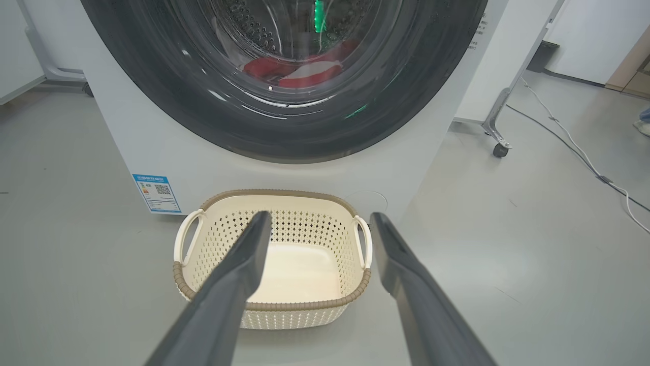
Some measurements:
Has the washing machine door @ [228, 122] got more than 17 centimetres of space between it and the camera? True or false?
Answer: True.
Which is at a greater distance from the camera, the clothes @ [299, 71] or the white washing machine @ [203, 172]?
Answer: white washing machine
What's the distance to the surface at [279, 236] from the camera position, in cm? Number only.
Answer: 54.6
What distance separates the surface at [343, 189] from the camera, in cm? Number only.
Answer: 51.8
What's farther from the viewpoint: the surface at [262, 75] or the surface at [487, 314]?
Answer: surface at [487, 314]
